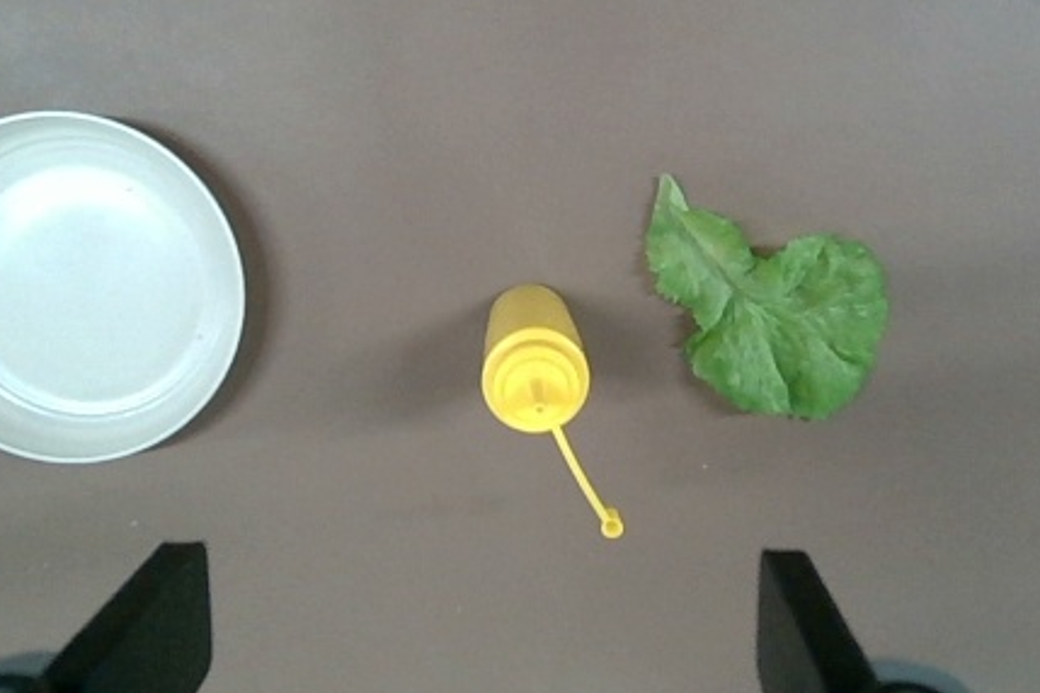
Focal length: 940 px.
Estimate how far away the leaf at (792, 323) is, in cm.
56.1
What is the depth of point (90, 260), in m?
0.535
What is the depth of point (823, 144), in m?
0.549
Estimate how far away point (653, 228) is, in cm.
54.5
